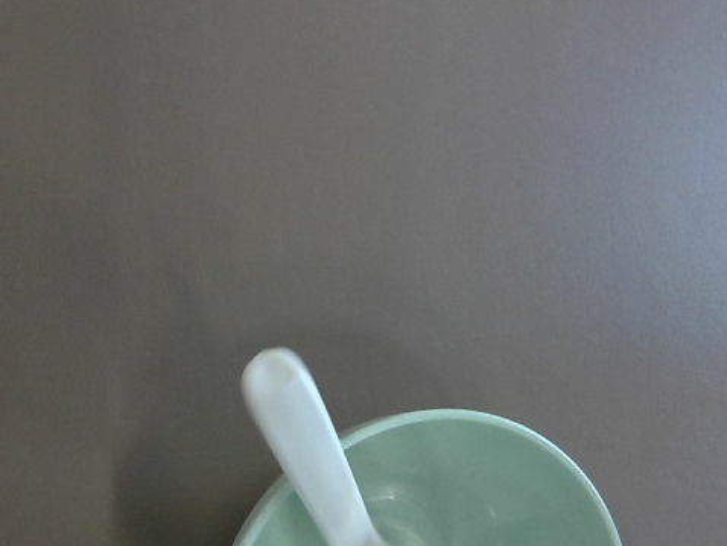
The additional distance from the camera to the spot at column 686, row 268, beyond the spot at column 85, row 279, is 0.08 metres.
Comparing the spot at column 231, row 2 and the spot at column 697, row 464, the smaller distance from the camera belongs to the spot at column 231, row 2.
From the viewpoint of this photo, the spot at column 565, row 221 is 0.29 metres away.
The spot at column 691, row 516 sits 0.30 metres from the camera.
